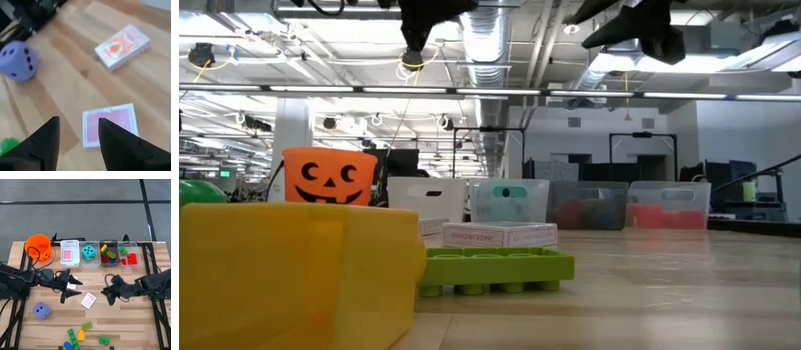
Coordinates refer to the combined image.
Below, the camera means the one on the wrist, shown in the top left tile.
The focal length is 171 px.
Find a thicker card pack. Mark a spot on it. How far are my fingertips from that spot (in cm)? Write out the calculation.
Where the fingertips would meet: pixel (79, 123), depth ≈ 10.9 cm
Thicker card pack: pixel (122, 46), depth ≈ 34.3 cm
Forward = object depth - fingertip depth = 34.3 - 10.9 = 23.4 cm
Right of the fingertips ≈ 10.9 cm
Down from the fingertips ≈ -11.7 cm
Distance = √(forward² + right² + down²) = √(23.4² + 10.9² + (-11.7)²) = 28.3 cm
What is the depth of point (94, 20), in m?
0.45
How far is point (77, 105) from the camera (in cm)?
35.8
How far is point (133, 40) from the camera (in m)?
0.34
